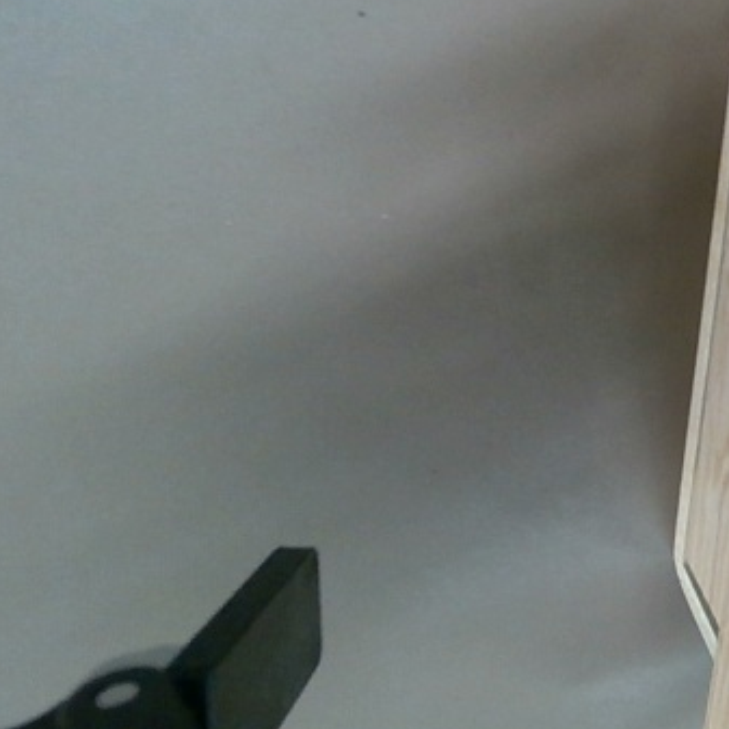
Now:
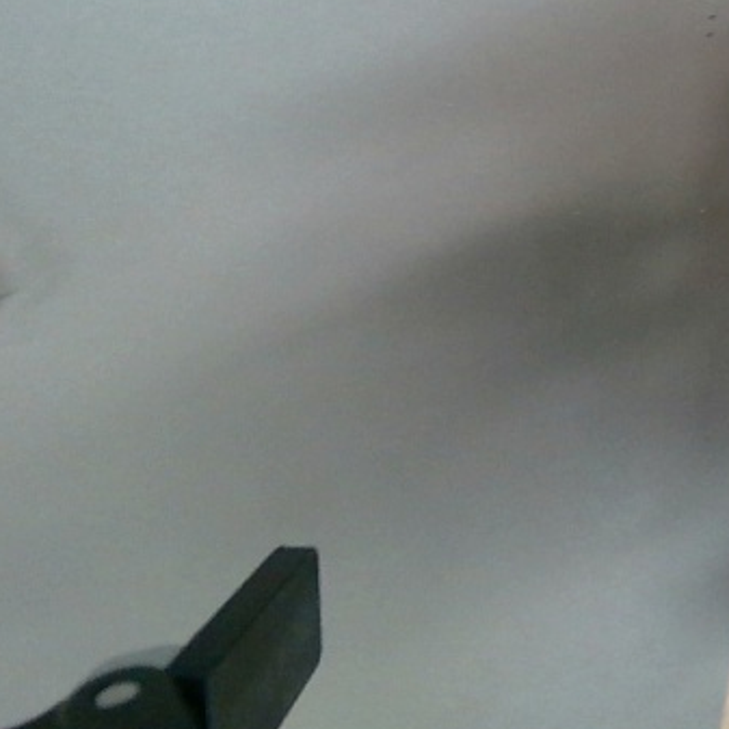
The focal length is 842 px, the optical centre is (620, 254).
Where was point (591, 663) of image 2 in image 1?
[341, 720]
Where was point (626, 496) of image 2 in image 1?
[348, 538]
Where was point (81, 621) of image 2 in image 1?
out of view
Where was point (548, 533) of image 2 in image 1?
hidden
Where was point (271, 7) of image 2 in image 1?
out of view
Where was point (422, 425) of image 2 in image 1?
[79, 471]
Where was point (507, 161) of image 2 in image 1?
[128, 166]
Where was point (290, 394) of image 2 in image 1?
out of view
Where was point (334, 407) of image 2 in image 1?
out of view
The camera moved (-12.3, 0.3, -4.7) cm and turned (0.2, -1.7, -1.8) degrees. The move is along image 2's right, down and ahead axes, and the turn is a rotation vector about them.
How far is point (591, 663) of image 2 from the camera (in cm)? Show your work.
In image 1: (341, 720)
Lens distortion: small
Corrected for the turn = (341, 720) rotated by (-0.2, 1.7, 1.8) degrees = (354, 711)
Disparity in x = 354 − 591 = -237 px
Pixels from centre = 354 − 620 = -266 px
Depth = (focal length × move right − pixels from centre × move ahead) ÷ disparity = (842 × (-12.3) − (-266) × (-4.7)) ÷ (-237) = (-10356.6 − 1250.2) ÷ (-237) = -11606.8 ÷ (-237) = 49.0 cm
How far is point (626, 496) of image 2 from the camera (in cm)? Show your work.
In image 1: (348, 538)
Lens distortion: small
Corrected for the turn = (348, 538) rotated by (-0.2, 1.7, 1.8) degrees = (366, 530)
Disparity in x = 366 − 626 = -260 px
Pixels from centre = 366 − 620 = -254 px
Depth = (focal length × move right − pixels from centre × move ahead) ÷ disparity = (842 × (-12.3) − (-254) × (-4.7)) ÷ (-260) = (-10356.6 − 1193.8) ÷ (-260) = -11550.4 ÷ (-260) = 44.4 cm
